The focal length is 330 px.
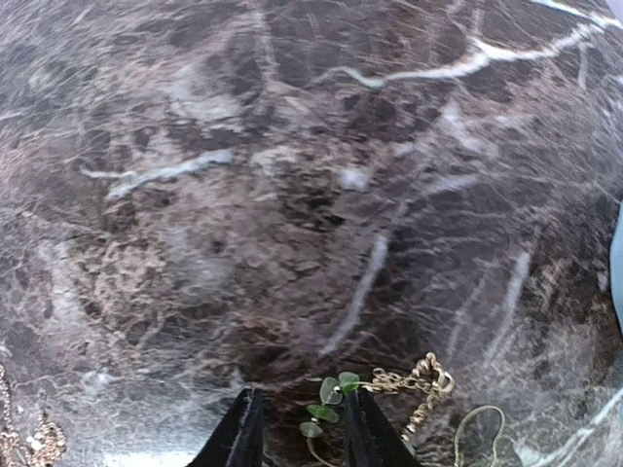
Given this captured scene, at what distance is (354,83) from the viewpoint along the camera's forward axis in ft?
0.344

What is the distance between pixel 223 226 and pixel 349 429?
0.239 ft

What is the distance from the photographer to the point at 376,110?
104 mm

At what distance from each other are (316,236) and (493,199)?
2.42 inches

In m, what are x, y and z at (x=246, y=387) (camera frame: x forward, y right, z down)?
(0.097, -0.018, 0.049)

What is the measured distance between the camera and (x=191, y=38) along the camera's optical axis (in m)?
0.109

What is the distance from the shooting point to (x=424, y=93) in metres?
0.104

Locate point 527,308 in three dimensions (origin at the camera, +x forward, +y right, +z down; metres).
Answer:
(0.096, 0.078, 0.026)

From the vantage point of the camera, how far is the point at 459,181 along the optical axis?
0.331 ft

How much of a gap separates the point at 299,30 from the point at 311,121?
3.9cm

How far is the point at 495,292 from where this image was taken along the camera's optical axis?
0.097 metres

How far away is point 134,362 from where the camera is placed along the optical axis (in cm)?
9.9

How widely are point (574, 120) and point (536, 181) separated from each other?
0.040 m

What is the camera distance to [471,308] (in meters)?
0.097

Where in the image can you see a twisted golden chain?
[415,380]
